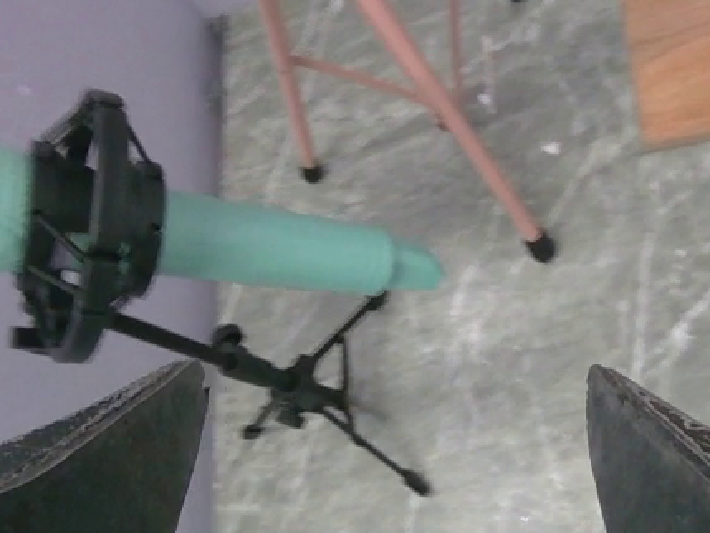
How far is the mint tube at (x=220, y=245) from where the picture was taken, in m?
Around 0.279 meters

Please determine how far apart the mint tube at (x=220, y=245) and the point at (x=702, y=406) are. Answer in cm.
Around 35.1 centimeters

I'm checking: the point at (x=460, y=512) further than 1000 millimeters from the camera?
Nope

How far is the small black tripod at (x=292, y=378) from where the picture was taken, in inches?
Around 19.5 inches

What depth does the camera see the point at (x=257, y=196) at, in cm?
Around 70.0 centimeters

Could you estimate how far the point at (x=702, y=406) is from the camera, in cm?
Around 45.8 centimeters

